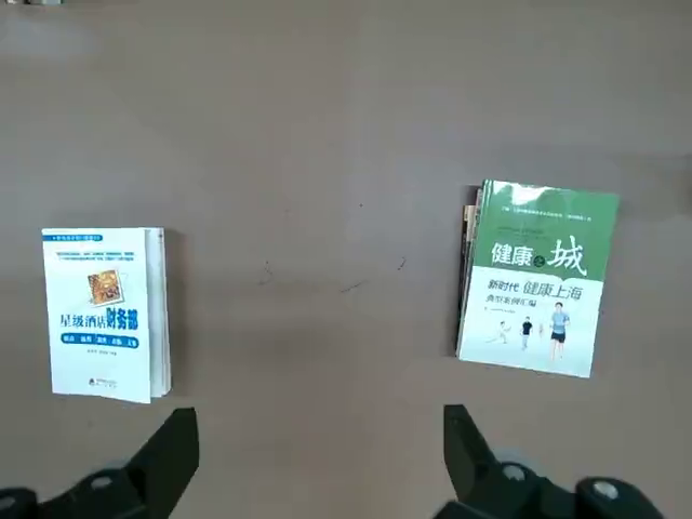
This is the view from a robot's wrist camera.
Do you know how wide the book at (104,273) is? 15.7 cm
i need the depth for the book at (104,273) 56.9 cm
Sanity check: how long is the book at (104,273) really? 23.3 cm
